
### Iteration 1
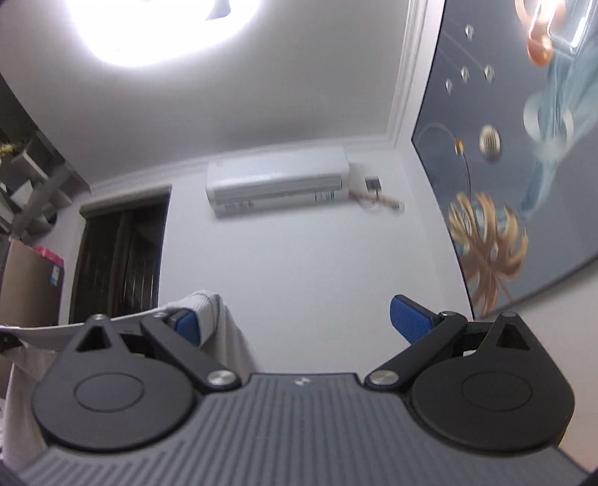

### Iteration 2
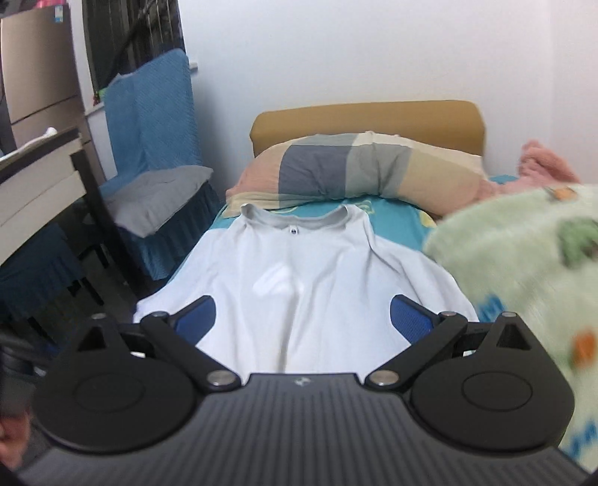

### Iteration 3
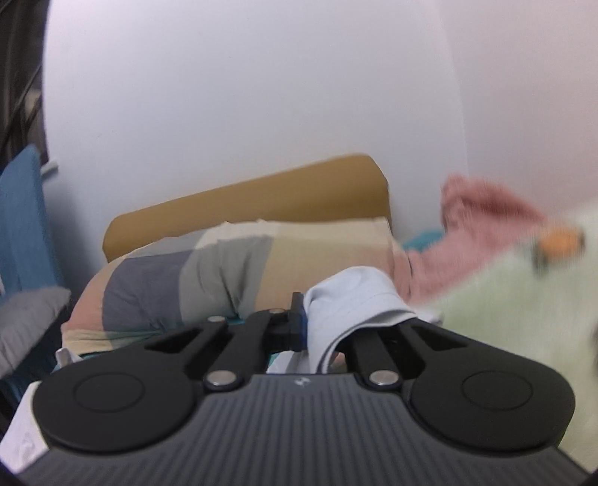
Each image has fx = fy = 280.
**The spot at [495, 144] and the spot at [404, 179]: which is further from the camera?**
The spot at [404, 179]

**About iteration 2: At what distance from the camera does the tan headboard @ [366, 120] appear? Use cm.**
87 cm

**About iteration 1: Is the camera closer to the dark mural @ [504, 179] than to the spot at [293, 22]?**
Yes

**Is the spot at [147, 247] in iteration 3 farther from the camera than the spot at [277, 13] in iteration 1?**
No

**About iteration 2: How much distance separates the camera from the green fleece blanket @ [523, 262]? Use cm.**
25 cm

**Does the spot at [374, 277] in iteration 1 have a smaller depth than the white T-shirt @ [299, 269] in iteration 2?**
No

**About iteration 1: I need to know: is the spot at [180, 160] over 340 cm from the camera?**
No

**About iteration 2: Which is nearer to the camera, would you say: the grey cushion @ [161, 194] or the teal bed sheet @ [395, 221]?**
The teal bed sheet

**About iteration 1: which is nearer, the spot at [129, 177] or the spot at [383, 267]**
The spot at [383, 267]

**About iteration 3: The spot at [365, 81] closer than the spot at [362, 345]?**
No

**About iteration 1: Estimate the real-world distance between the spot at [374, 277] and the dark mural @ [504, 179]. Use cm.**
79 cm

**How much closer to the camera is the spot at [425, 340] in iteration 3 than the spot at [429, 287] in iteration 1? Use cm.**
118 cm

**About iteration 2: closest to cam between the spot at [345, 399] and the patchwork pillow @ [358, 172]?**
The spot at [345, 399]

